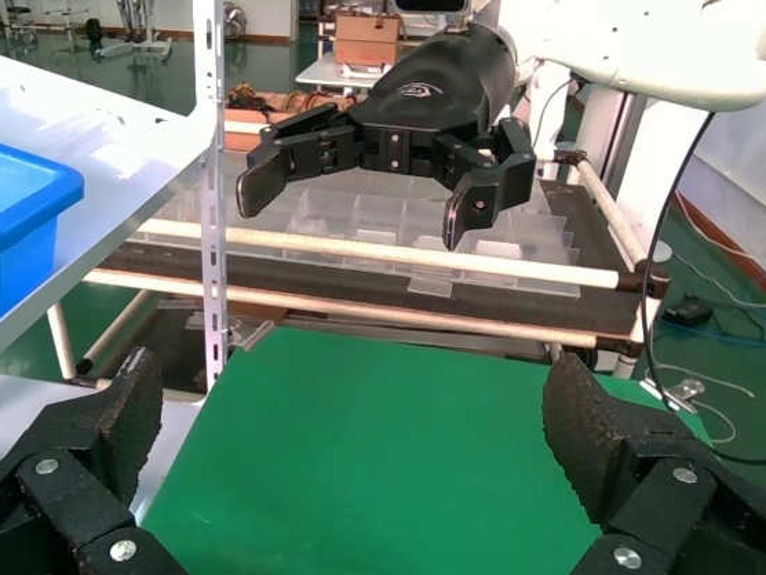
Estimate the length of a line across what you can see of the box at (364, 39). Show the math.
Real size ≈ 28.7 cm
Edges: (335, 39), (398, 39)
Size in pixels = 398 - 335 = 63 px
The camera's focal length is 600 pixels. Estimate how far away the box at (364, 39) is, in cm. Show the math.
Depth = focal length × real size / size in pixels = 600 × 28.7 / 63 = 273.3 cm
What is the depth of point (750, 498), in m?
0.102
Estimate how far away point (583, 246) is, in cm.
108.3
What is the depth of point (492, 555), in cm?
53.5
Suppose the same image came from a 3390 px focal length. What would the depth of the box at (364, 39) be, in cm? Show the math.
Depth = focal length × real size / size in pixels = 3390 × 28.7 / 63 = 1544.3 cm
